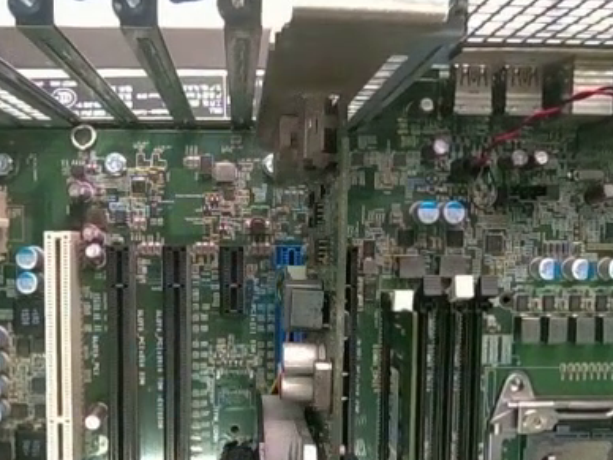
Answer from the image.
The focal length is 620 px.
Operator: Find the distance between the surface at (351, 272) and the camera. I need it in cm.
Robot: 22.6cm
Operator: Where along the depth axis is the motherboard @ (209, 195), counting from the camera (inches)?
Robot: 9.0in
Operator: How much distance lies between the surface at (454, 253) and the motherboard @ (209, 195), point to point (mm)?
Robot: 94mm
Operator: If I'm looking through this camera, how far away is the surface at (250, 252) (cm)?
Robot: 23.0cm
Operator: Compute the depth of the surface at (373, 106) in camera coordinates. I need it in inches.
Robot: 7.8in
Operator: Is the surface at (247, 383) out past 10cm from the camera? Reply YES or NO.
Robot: YES
